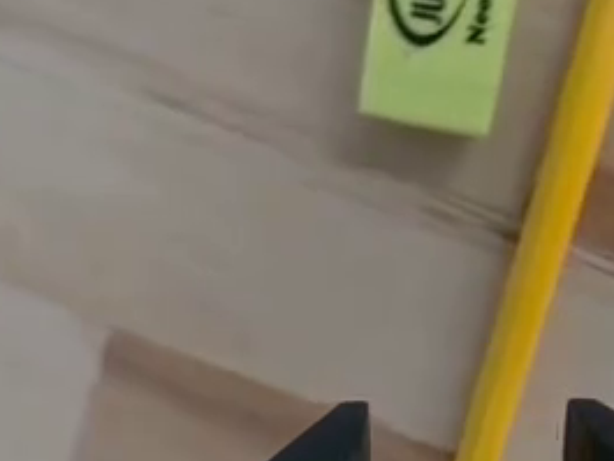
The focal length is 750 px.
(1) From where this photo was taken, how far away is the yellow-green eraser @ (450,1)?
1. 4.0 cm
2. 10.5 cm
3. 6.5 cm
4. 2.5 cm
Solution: 2. 10.5 cm
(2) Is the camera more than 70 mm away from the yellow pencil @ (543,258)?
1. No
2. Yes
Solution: 2. Yes
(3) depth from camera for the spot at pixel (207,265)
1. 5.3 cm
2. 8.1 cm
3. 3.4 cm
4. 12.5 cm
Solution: 4. 12.5 cm
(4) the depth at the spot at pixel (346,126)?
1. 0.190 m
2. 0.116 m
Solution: 2. 0.116 m
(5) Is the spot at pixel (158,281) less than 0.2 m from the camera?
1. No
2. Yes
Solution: 2. Yes
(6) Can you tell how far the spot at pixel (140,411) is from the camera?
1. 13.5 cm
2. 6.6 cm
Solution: 1. 13.5 cm
